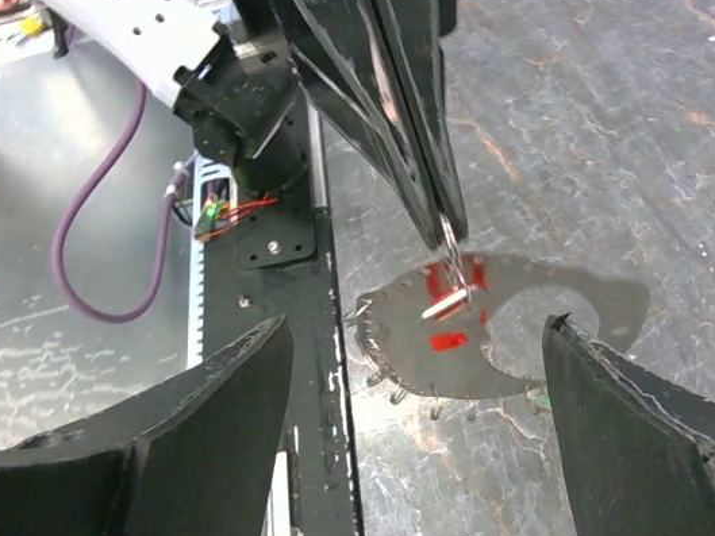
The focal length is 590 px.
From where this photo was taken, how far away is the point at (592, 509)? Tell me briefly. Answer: Somewhere near 10.3 cm.
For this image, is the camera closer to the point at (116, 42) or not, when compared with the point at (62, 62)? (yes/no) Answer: yes
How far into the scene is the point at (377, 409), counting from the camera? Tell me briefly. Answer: That's 43.9 cm.
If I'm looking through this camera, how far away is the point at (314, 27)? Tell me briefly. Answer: I'd estimate 15.3 cm.
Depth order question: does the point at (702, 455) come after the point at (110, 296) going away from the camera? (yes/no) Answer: no
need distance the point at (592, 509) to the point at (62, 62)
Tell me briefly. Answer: Around 76.6 cm.
